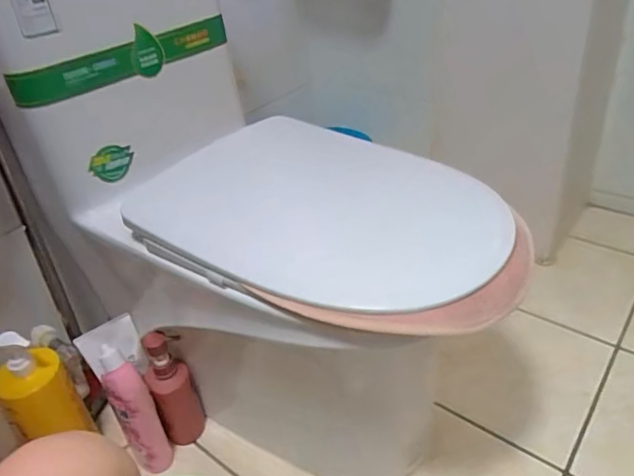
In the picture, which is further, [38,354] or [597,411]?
[597,411]

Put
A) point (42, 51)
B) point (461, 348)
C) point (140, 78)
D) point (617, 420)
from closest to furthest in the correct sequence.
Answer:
point (42, 51) < point (140, 78) < point (617, 420) < point (461, 348)

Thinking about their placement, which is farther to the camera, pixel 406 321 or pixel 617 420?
pixel 617 420

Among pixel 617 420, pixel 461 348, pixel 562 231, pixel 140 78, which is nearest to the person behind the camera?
pixel 140 78

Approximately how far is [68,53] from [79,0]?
104 millimetres

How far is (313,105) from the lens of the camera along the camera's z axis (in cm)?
141.4

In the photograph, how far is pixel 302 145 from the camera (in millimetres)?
804

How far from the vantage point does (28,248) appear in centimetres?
86.2

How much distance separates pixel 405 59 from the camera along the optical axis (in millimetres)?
1391

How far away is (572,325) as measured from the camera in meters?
1.066

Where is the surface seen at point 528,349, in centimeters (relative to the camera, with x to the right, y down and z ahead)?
(41.4, 21.7, 103.3)

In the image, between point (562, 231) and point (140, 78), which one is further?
point (562, 231)

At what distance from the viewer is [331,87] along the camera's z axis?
1.372 meters

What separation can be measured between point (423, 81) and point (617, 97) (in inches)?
19.23

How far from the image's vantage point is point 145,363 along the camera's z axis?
0.908 m

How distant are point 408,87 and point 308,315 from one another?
1.099m

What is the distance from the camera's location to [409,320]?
1.715 feet

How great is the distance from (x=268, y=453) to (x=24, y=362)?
0.414 metres

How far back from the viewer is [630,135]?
1.322 m

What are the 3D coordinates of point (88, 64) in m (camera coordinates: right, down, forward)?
(-0.311, -0.237, 0.689)

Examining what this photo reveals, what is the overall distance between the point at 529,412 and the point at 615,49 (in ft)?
2.838

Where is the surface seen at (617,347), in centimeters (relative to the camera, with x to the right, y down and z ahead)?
(58.1, 21.0, 102.5)

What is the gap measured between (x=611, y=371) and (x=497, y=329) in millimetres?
207
